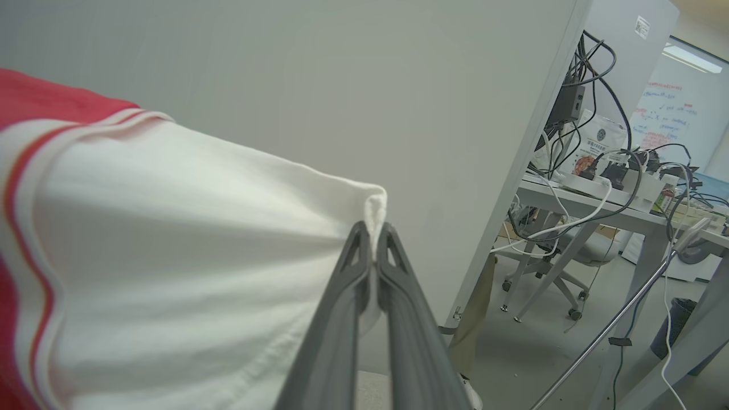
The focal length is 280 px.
The spot at 317,140 is it farther from camera than the castored office chair at pixel 597,247? Reply YES or NO. NO
Find the distance between the spot at 327,84 and the castored office chair at pixel 597,247. Give it in centimeters. 174.1 centimeters
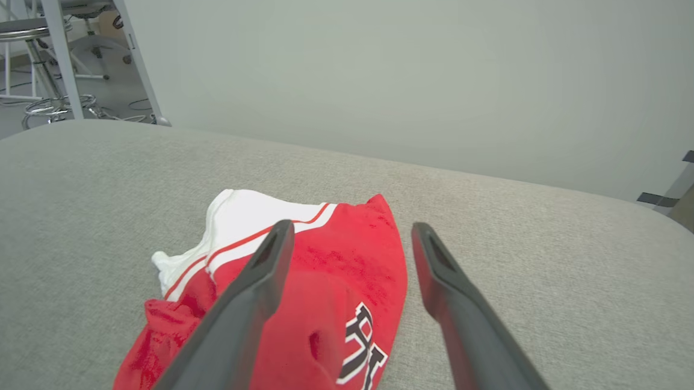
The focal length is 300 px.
The spot at 189,127 is it farther from camera than the spot at 18,260? Reply YES or NO. YES
Find the distance between the spot at 275,77 and the spot at 136,232. Give it in centimeters. 47.1 centimeters
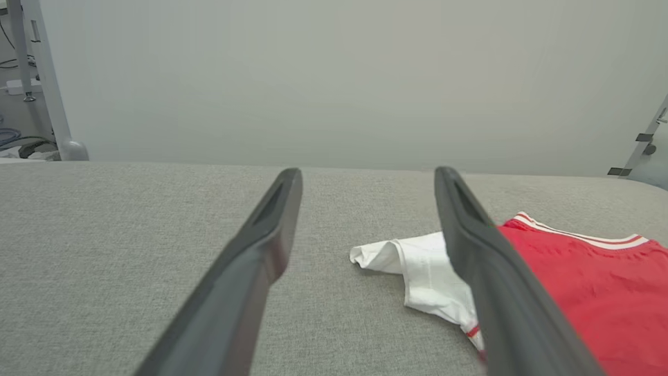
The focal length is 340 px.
The garment at pixel 638,305 is it farther from camera than the spot at 335,135? Reply YES or NO. NO
Find the distance between the garment at pixel 638,305 and the spot at 191,100. Give it in centimeters. 66.5 centimeters
